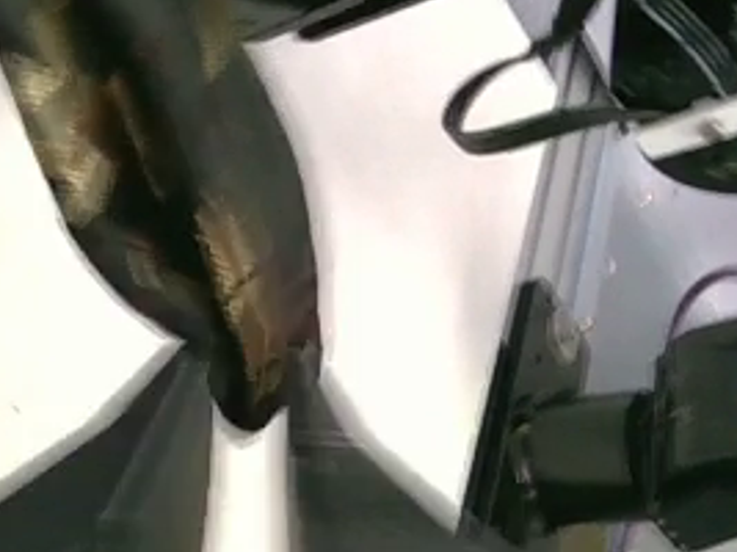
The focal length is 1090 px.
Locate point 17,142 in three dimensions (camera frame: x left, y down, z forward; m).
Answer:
(0.104, -0.040, 0.315)

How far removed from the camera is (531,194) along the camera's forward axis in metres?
0.616

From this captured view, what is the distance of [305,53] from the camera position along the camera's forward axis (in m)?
0.450

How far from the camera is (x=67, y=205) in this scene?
0.423 ft

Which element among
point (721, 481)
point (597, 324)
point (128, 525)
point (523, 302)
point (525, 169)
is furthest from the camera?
point (597, 324)

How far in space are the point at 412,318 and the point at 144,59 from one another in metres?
0.361

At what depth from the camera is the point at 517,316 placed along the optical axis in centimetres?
56.6

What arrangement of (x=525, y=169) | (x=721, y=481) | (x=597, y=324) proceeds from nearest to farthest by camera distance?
(x=721, y=481), (x=525, y=169), (x=597, y=324)

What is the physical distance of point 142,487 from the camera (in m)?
0.091

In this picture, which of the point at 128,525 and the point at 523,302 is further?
the point at 523,302

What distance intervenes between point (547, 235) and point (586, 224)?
0.202ft

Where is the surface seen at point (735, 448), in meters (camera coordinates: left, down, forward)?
(-0.144, 0.068, 0.443)

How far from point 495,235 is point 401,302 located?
0.107 metres

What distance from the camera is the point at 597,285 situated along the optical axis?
26.30 inches

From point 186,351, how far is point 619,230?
2.019ft

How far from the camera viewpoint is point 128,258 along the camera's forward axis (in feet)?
0.435

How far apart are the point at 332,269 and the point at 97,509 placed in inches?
13.94

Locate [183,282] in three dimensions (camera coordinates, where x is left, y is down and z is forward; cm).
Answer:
(2.3, 0.1, 13.6)

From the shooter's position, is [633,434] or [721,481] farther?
[633,434]

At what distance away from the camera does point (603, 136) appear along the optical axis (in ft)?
2.385

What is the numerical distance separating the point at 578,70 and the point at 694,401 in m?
0.308

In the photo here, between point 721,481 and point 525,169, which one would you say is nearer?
point 721,481

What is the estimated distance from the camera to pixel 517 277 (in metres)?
0.582
